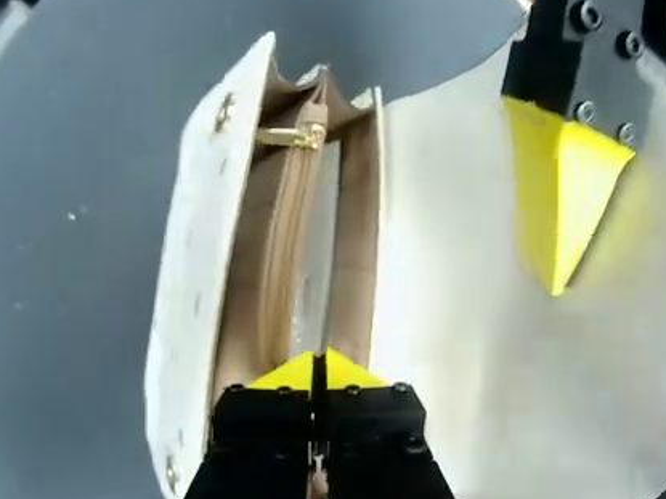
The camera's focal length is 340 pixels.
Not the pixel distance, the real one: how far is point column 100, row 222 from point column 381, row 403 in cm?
20.3
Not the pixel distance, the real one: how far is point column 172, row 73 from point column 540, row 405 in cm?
28.0
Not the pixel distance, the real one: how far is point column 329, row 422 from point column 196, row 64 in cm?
25.2
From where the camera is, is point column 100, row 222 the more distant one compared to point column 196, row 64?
no
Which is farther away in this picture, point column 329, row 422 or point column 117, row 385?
point column 117, row 385
